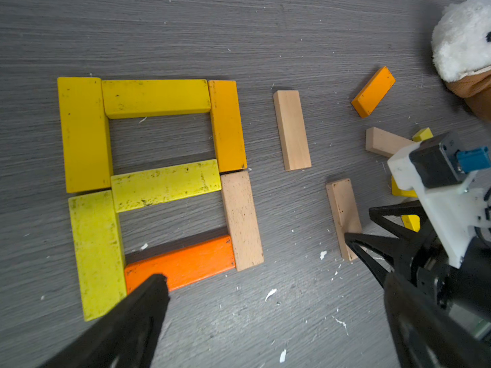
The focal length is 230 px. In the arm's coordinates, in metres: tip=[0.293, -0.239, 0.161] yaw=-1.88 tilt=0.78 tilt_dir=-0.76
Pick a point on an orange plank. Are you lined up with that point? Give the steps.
Orange plank: at (187, 265)
Where the gripper would land if lowered vertically: (214, 247)
Offset right in the image ≈ -0.023 m
Offset up in the image ≈ -0.013 m
Image right, in the arm's axes = (cos(yaw), sin(yaw)) = (cos(-1.88), sin(-1.88)) = (-0.304, -0.953)
Image up, in the arm's axes = (-sin(yaw), cos(yaw)) = (0.953, -0.304)
Move = offset right × image right + offset up × image up = -0.023 × (-0.304, -0.953) + (-0.013) × (0.953, -0.304) = (-0.005, 0.026) m
New position = tip + move = (0.293, -0.239) + (-0.005, 0.026) = (0.288, -0.213) m
Length of the move = √((-0.005)² + 0.026²) = 0.026 m
Lined up (within 0.02 m)? 0.026 ≥ 0.02, so no
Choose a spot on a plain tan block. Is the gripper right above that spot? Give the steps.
Plain tan block: at (294, 142)
Where the gripper would land if lowered vertically: (214, 247)
Offset right in the image ≈ 0.087 m
Offset up in the image ≈ 0.106 m
Image right, in the arm's axes = (cos(yaw), sin(yaw)) = (cos(-1.88), sin(-1.88)) = (-0.304, -0.953)
Image up, in the arm's axes = (-sin(yaw), cos(yaw)) = (0.953, -0.304)
Move = offset right × image right + offset up × image up = 0.087 × (-0.304, -0.953) + 0.106 × (0.953, -0.304) = (0.075, -0.115) m
New position = tip + move = (0.293, -0.239) + (0.075, -0.115) = (0.368, -0.354) m
Length of the move = √(0.075² + (-0.115)²) = 0.137 m
Lined up (within 0.02 m)? 0.137 ≥ 0.02, so no
